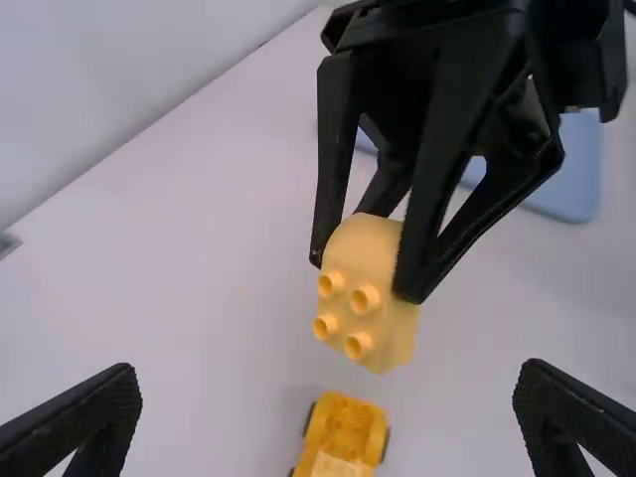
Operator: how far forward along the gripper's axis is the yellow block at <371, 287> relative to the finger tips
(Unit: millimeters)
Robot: Close to 28 mm.
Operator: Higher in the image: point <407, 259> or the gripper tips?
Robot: In the image, point <407, 259> appears higher than the gripper tips.
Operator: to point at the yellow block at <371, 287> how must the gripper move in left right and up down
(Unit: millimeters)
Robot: Needs 13 mm right and 9 mm up to point at the yellow block at <371, 287>.
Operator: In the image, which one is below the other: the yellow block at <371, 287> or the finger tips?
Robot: In the image, the finger tips are below the yellow block at <371, 287>.
